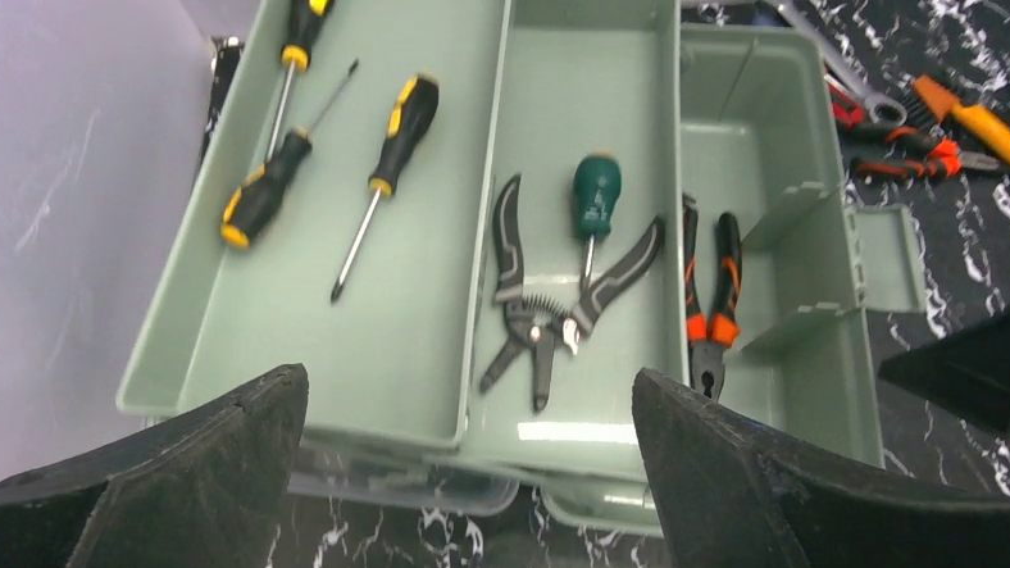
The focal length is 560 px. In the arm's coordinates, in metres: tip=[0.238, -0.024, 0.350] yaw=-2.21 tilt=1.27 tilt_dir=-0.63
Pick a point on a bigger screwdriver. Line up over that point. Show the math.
Bigger screwdriver: pixel (299, 48)
Going straight down, the gripper lands at: (483, 461)
Offset right in the image ≈ -0.123 m
Offset up in the image ≈ 0.270 m
Image right, in the arm's axes = (cos(yaw), sin(yaw)) = (cos(-2.21), sin(-2.21)) = (-0.597, -0.803)
Image up, in the arm's axes = (-sin(yaw), cos(yaw)) = (0.803, -0.597)
Move = offset right · image right + offset up · image up = -0.123 · (-0.597, -0.803) + 0.270 · (0.803, -0.597) = (0.290, -0.062) m
New position = tip + move = (0.238, -0.024) + (0.290, -0.062) = (0.528, -0.086) m
Length of the move = √(0.290² + (-0.062)²) = 0.297 m
Already lined up (within 0.02 m)? 0.297 ≥ 0.02, so no
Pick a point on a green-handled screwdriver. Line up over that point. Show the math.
Green-handled screwdriver: pixel (596, 178)
Going straight down, the gripper lands at: (483, 461)
Offset right in the image ≈ 0.078 m
Offset up in the image ≈ 0.191 m
Image right, in the arm's axes = (cos(yaw), sin(yaw)) = (cos(-2.21), sin(-2.21)) = (-0.597, -0.803)
Image up, in the arm's axes = (-sin(yaw), cos(yaw)) = (0.803, -0.597)
Move = offset right · image right + offset up · image up = 0.078 · (-0.597, -0.803) + 0.191 · (0.803, -0.597) = (0.107, -0.177) m
New position = tip + move = (0.238, -0.024) + (0.107, -0.177) = (0.345, -0.201) m
Length of the move = √(0.107² + (-0.177)²) = 0.207 m
Already lined up (within 0.02 m)? 0.207 ≥ 0.02, so no
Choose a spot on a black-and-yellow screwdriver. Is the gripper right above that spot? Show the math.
Black-and-yellow screwdriver: pixel (419, 96)
Going straight down, the gripper lands at: (483, 461)
Offset right in the image ≈ -0.037 m
Offset up in the image ≈ 0.216 m
Image right, in the arm's axes = (cos(yaw), sin(yaw)) = (cos(-2.21), sin(-2.21)) = (-0.597, -0.803)
Image up, in the arm's axes = (-sin(yaw), cos(yaw)) = (0.803, -0.597)
Move = offset right · image right + offset up · image up = -0.037 · (-0.597, -0.803) + 0.216 · (0.803, -0.597) = (0.196, -0.099) m
New position = tip + move = (0.238, -0.024) + (0.196, -0.099) = (0.434, -0.123) m
Length of the move = √(0.196² + (-0.099)²) = 0.220 m
Lined up (within 0.02 m)? 0.220 ≥ 0.02, so no
